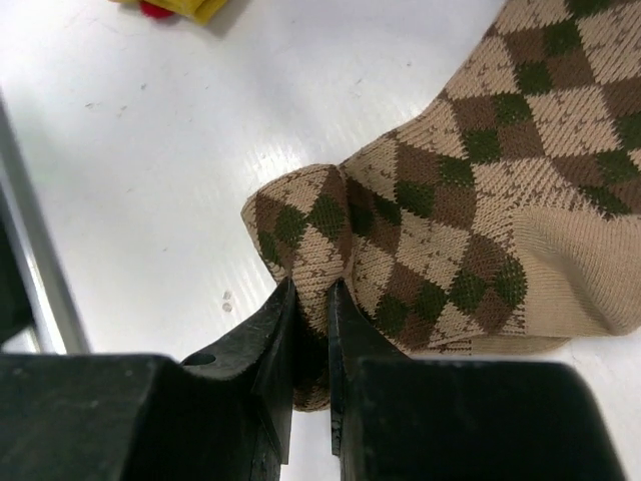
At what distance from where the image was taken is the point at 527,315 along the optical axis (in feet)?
0.412

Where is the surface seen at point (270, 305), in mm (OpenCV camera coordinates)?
(-17, 19, 114)

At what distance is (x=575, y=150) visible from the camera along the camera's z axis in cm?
12.6

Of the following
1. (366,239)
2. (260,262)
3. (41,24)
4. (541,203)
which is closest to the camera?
(541,203)

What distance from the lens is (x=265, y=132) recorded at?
176 mm

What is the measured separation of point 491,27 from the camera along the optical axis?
140 millimetres

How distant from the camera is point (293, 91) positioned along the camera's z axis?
17.3 cm

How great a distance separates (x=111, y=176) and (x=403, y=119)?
0.491 ft

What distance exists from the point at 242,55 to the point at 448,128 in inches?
4.10

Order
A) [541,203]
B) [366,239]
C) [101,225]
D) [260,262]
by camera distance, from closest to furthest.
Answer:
[541,203], [366,239], [260,262], [101,225]

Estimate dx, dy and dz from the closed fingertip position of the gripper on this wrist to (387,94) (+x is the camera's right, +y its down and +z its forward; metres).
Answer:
(0.029, -0.077, 0.010)

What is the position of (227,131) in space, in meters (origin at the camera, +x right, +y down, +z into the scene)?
(-0.047, -0.049, 0.182)

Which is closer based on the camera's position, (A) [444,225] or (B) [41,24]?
(A) [444,225]

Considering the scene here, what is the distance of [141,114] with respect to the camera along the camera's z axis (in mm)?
198

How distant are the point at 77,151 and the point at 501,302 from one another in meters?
0.220

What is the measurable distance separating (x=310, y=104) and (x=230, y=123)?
4.0 cm

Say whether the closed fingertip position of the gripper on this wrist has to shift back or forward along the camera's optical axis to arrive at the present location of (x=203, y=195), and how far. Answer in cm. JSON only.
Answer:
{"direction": "forward", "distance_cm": 3.5}

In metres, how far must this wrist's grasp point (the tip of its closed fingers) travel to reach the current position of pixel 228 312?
0.050

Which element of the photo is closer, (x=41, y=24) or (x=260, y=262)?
(x=260, y=262)

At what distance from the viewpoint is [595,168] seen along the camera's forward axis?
0.403 ft

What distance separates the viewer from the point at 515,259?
0.407ft

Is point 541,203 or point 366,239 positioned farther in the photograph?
point 366,239

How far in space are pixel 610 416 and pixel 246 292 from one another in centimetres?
14.2

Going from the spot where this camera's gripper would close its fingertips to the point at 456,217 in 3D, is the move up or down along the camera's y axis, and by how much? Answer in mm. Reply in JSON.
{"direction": "up", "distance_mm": 25}

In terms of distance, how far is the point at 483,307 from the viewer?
0.424ft

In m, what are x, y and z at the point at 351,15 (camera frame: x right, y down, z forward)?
(0.010, -0.095, 0.166)
